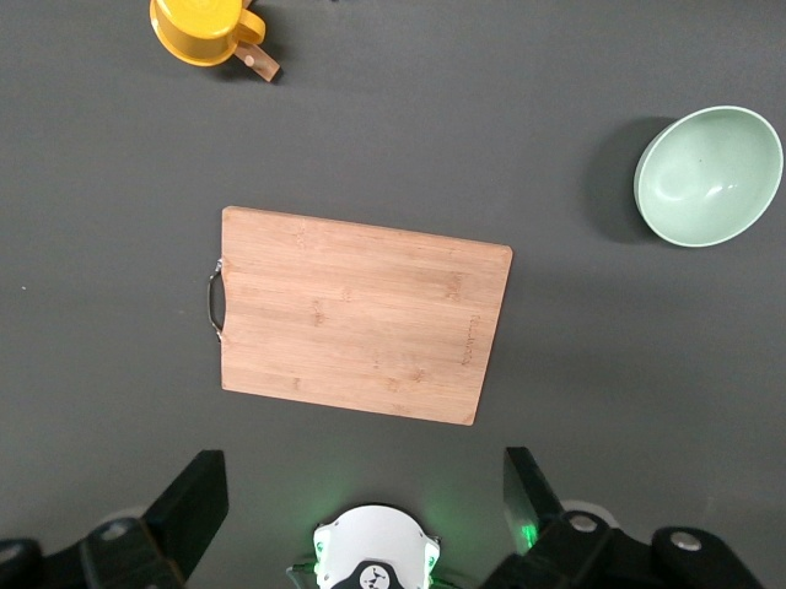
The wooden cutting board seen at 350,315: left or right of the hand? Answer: left
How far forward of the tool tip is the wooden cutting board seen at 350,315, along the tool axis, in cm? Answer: about 40.9 cm
